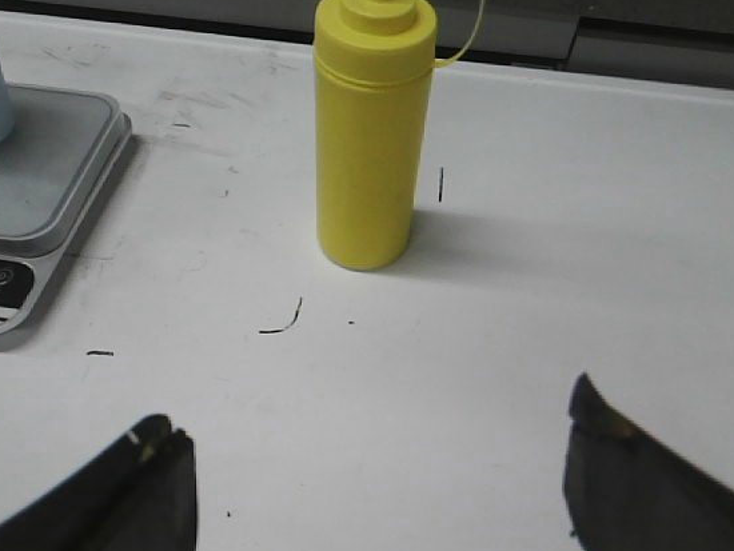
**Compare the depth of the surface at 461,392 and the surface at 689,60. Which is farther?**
the surface at 689,60

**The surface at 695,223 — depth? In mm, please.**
around 480 mm

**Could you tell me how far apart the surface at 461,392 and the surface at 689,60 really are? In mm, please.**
around 391 mm

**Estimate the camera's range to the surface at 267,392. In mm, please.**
around 373 mm

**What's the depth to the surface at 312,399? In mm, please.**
around 373 mm

